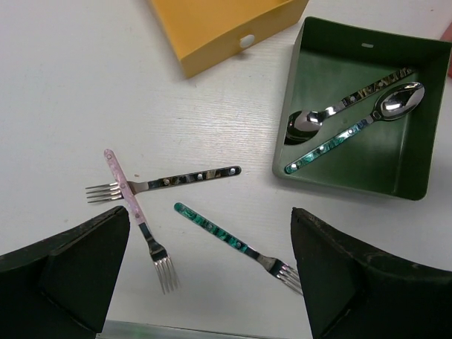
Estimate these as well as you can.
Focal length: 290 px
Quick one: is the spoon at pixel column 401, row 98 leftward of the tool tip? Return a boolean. False
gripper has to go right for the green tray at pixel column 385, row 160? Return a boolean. True
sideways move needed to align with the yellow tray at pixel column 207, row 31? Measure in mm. 14 mm left
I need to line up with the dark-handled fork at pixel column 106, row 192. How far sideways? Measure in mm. 156 mm left
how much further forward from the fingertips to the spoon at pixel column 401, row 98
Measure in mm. 249 mm
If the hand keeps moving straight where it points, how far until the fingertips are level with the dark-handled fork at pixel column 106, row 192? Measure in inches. 6.6 in
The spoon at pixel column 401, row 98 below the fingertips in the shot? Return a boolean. False
